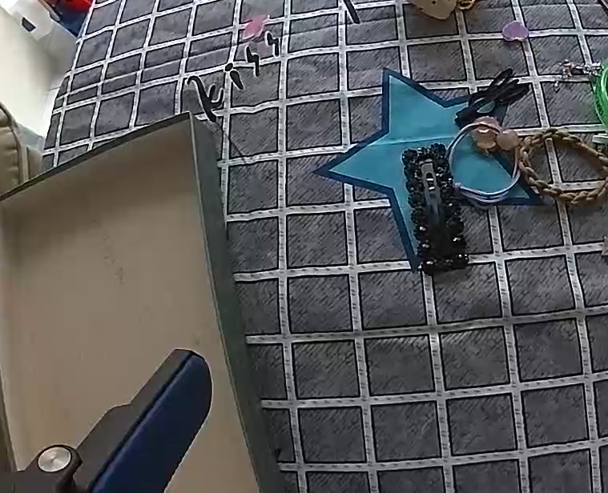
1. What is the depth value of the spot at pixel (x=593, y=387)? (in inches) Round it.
Estimated at 9 inches.
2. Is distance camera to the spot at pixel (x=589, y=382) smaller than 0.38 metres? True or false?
true
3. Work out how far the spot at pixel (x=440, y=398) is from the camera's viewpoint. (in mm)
It's 263 millimetres away.
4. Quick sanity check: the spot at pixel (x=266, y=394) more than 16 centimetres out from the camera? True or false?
true
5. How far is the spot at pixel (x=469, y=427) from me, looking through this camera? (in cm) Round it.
Depth: 25 centimetres.
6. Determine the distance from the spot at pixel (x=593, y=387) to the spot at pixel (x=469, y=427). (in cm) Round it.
Just about 8 centimetres.
